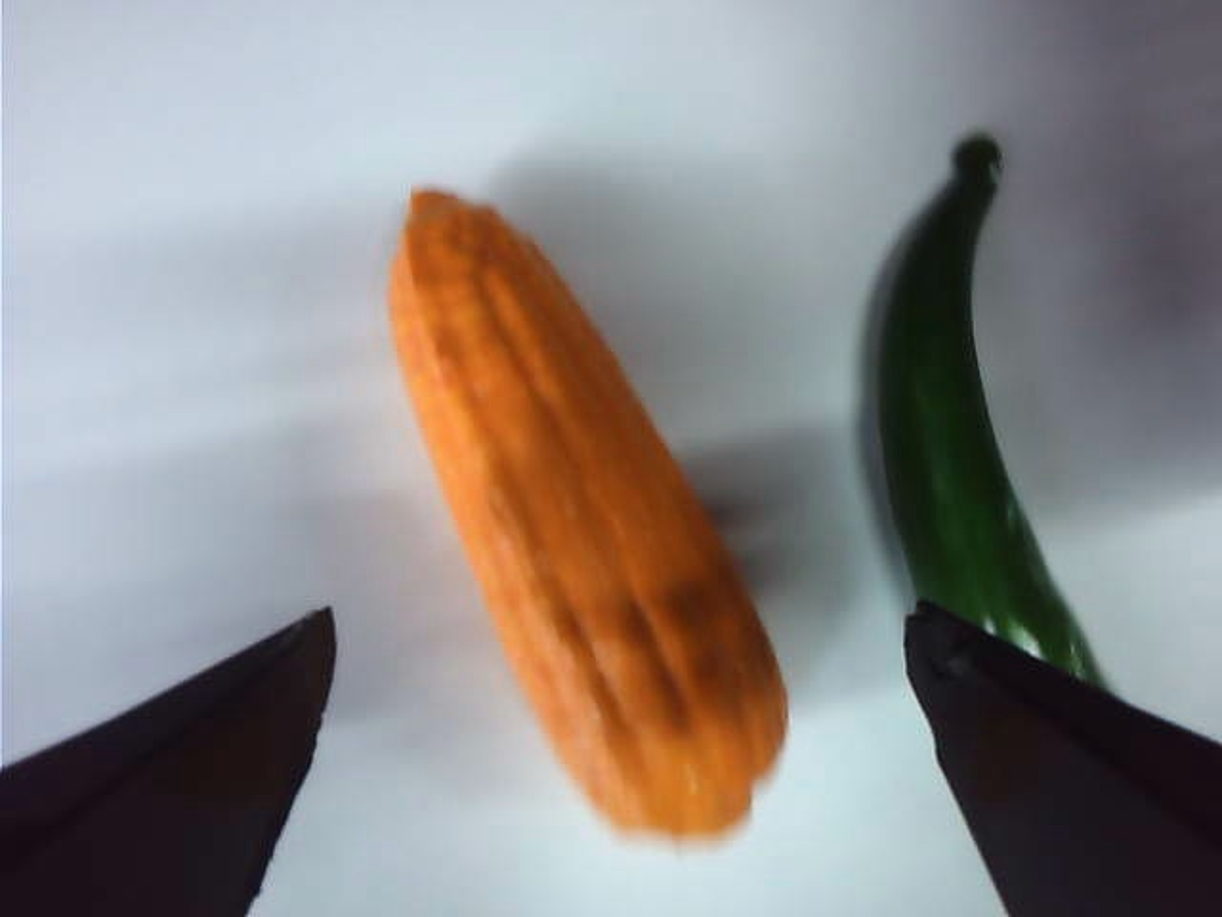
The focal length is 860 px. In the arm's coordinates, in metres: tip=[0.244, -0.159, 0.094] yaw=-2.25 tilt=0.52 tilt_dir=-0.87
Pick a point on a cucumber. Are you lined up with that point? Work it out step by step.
Cucumber: pixel (955, 440)
Where the gripper would land: (617, 631)
Offset right in the image ≈ 0.079 m
Offset up in the image ≈ 0.039 m
Image right, in the arm's axes = (cos(yaw), sin(yaw)) = (cos(-2.25), sin(-2.25)) = (-0.628, -0.778)
Image up, in the arm's axes = (-sin(yaw), cos(yaw)) = (0.778, -0.628)
Move = offset right × image right + offset up × image up = 0.079 × (-0.628, -0.778) + 0.039 × (0.778, -0.628) = (-0.019, -0.086) m
New position = tip + move = (0.244, -0.159) + (-0.019, -0.086) = (0.225, -0.245) m
Distance to move = √((-0.019)² + (-0.086)²) = 0.088 m
Lined up (within 0.02 m)? 0.088 ≥ 0.02, so no
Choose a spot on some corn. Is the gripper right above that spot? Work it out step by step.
Corn: pixel (573, 516)
Where the gripper would land: (617, 631)
Offset right in the image ≈ -0.007 m
Offset up in the image ≈ 0.019 m
Image right, in the arm's axes = (cos(yaw), sin(yaw)) = (cos(-2.25), sin(-2.25)) = (-0.628, -0.778)
Image up, in the arm's axes = (-sin(yaw), cos(yaw)) = (0.778, -0.628)
Move = offset right × image right + offset up × image up = -0.007 × (-0.628, -0.778) + 0.019 × (0.778, -0.628) = (0.019, -0.006) m
New position = tip + move = (0.244, -0.159) + (0.019, -0.006) = (0.263, -0.165) m
Distance to move = √(0.019² + (-0.006)²) = 0.01992 m
Lined up (within 0.02 m)? 0.01992 < 0.02, so yes
